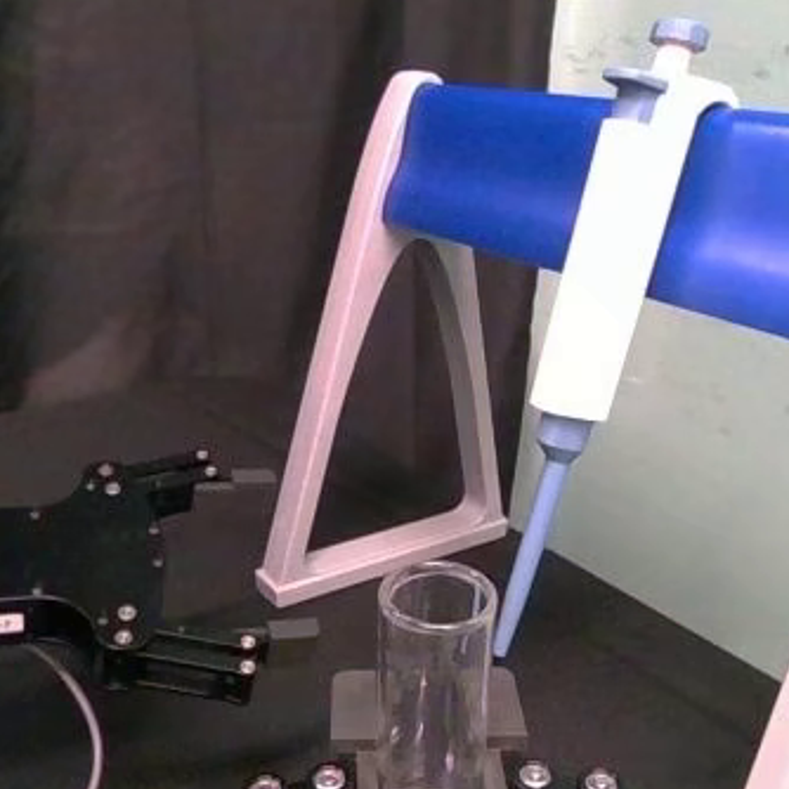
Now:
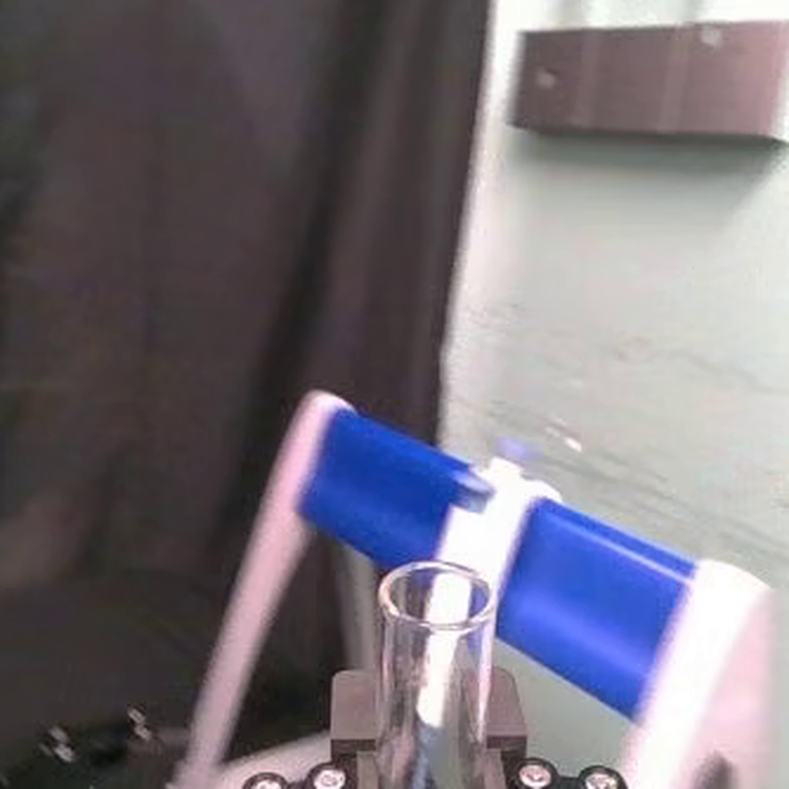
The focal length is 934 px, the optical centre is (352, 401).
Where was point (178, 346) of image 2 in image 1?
[234, 110]
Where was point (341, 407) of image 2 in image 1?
[431, 82]
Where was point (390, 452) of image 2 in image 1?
[500, 109]
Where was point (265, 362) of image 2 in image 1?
[336, 128]
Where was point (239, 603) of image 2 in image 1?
[321, 345]
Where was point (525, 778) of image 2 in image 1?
on the gripper
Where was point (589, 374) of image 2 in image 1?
hidden
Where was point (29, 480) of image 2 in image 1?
[81, 274]
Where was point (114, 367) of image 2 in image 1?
[163, 137]
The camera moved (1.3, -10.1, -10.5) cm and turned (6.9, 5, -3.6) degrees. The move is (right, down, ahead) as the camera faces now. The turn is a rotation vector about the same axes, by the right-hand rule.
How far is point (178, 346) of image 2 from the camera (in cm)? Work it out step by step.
Match in image 1: (234, 110)
Lens distortion: small
Without the rotation = (234, 110) rotated by (-6.9, -5, 3.6) degrees = (170, 217)
Parallax in y = 217 - 346 = -129 px
Pixels from centre = 217 - 401 = -184 px
Depth = (focal length * move down - pixels from centre * move ahead) / parallax = (934 * (-10.1) - (-184) * (-10.5)) / (-129) = (-9433.4 - 1932) / (-129) = -11365.4 / (-129) = 88.1 cm
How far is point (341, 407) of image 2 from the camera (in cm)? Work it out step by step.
Match in image 1: (431, 82)
Lens distortion: small
Without the rotation = (431, 82) rotated by (-6.9, -5, 3.6) degrees = (364, 207)
Parallax in y = 207 - 407 = -200 px
Pixels from centre = 207 - 401 = -194 px
Depth = (focal length * move down - pixels from centre * move ahead) / parallax = (934 * (-10.1) - (-194) * (-10.5)) / (-200) = (-9433.4 - 2037) / (-200) = -11470.4 / (-200) = 57.4 cm
